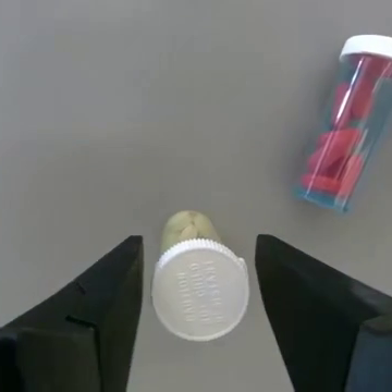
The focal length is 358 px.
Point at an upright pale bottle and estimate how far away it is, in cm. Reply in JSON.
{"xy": [199, 289], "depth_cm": 8.4}
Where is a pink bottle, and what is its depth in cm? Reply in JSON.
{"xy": [355, 124], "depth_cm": 12.5}
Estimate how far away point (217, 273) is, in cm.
8.4
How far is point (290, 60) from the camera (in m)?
0.137
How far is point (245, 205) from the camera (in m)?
0.145
